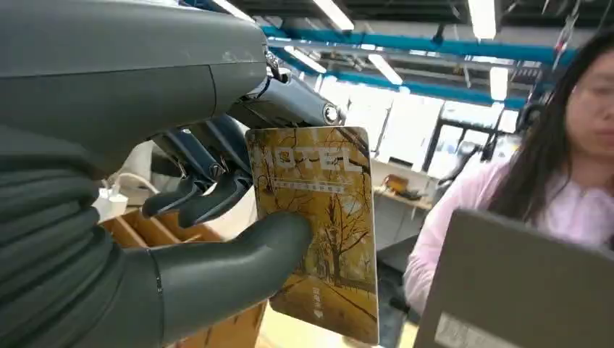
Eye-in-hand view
Query: Point (416, 263) is how far from the camera? No need to be exact. Don't use digits.
Result: Twenty-five inches
